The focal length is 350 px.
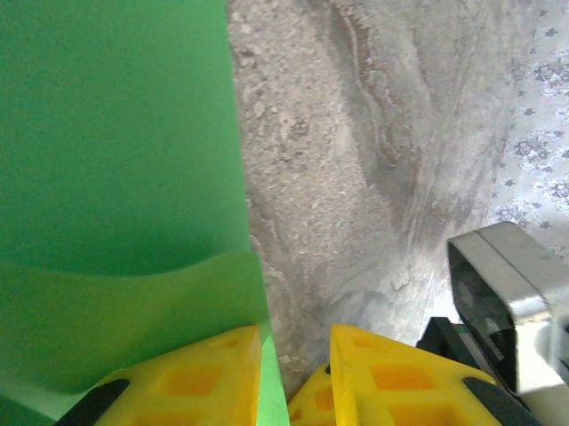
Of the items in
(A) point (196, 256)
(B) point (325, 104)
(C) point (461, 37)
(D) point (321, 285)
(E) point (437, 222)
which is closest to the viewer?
(A) point (196, 256)

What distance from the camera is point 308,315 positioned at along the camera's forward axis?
14.5 centimetres

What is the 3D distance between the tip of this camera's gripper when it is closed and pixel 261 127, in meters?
0.059

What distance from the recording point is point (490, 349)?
128 mm

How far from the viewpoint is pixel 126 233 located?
6.6 cm

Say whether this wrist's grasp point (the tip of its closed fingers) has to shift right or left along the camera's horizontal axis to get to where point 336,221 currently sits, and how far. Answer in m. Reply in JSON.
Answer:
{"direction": "right", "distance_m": 0.018}

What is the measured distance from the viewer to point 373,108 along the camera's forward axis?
0.145m

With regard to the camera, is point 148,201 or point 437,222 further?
point 437,222

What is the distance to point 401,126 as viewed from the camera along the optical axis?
17.3cm

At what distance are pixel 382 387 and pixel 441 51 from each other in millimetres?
187

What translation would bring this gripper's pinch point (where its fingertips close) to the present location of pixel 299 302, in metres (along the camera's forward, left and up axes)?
(0.042, -0.003, 0.001)

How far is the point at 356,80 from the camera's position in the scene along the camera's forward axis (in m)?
0.128

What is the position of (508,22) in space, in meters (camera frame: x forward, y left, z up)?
(0.317, -0.202, 0.176)

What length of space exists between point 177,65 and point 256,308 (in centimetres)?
6.8

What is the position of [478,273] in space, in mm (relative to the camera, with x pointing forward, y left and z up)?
(109, -60, -19)

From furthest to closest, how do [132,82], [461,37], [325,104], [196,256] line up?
[461,37], [325,104], [196,256], [132,82]

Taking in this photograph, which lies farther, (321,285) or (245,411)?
(321,285)

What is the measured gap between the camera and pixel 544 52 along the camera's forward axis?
20.66 inches

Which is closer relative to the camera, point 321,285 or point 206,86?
point 206,86

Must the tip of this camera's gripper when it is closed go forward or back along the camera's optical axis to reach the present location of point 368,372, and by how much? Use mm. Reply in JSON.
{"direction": "back", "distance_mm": 27}

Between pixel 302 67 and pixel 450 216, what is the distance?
0.266m

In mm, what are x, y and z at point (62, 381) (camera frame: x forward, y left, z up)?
(62, 41, -30)

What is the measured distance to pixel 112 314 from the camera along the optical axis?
0.219 ft

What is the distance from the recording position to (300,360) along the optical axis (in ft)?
0.487

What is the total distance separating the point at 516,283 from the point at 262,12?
10.2cm

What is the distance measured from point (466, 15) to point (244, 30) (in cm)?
19.4

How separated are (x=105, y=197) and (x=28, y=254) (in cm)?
1.5
